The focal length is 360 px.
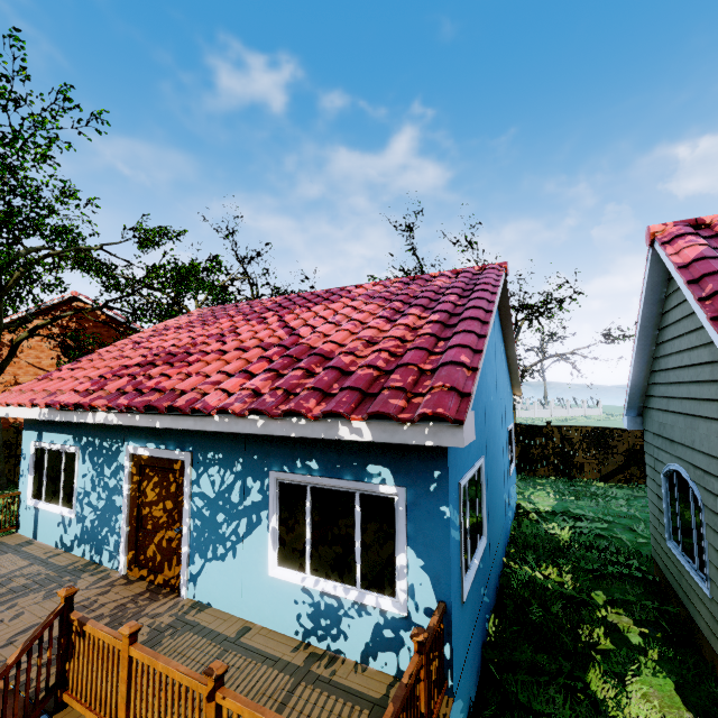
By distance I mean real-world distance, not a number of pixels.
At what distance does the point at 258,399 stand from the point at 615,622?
23.8ft

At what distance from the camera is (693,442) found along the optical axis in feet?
17.7

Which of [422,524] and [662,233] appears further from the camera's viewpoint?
[662,233]

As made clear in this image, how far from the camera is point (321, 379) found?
467 cm

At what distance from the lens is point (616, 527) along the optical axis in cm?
1055

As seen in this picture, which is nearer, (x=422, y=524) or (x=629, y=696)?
(x=422, y=524)

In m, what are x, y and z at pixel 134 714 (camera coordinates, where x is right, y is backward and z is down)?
(-2.00, -3.19, 3.16)

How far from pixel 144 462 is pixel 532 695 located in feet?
22.4

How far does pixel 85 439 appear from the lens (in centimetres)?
726

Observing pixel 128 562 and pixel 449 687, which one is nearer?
pixel 449 687

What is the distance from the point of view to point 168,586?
5863 millimetres

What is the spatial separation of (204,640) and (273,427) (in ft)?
9.88

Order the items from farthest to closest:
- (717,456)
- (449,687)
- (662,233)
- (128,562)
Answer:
(128,562) → (662,233) → (717,456) → (449,687)

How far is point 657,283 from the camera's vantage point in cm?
628

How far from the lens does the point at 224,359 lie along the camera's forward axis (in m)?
6.50

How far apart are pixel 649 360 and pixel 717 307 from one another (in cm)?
381

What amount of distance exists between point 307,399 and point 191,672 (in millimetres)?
2591

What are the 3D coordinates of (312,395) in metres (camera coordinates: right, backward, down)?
(-0.57, -4.38, 0.44)

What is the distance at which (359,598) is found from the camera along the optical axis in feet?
14.1

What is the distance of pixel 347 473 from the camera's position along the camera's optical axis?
4535 millimetres

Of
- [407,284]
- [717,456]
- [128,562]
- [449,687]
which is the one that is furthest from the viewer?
[407,284]

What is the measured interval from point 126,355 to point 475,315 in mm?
8336

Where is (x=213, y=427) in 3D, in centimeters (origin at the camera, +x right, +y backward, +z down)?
(-194, -479, 92)
